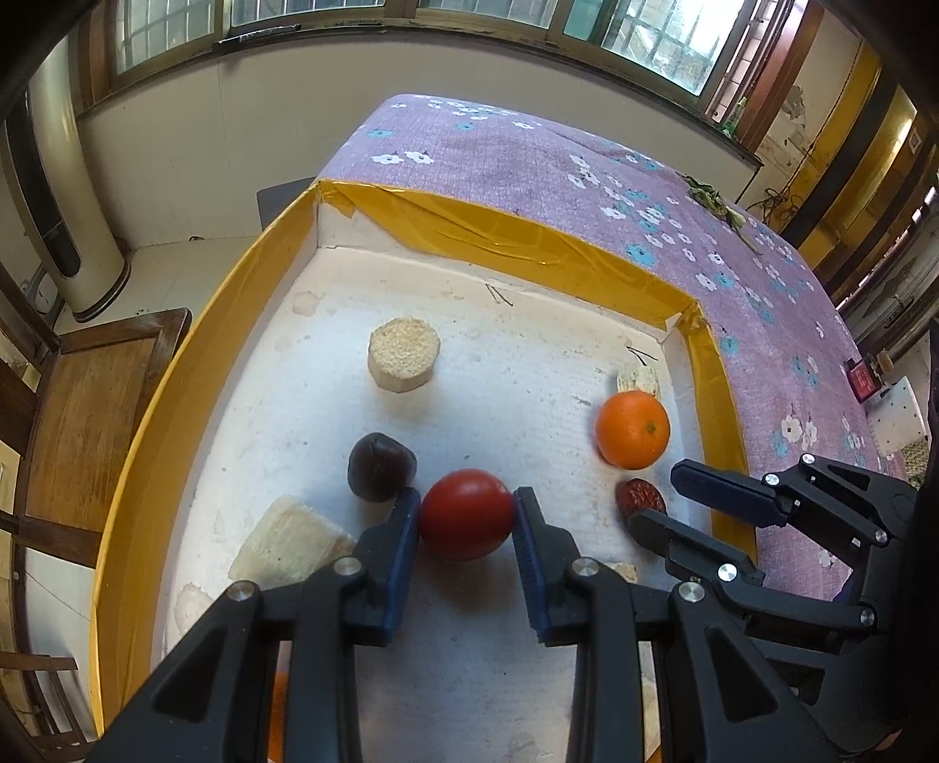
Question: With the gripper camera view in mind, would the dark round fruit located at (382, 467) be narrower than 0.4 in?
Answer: No.

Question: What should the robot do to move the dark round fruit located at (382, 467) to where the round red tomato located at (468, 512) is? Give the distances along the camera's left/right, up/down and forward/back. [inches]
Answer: right 1.1, down 0.5, back 0.3

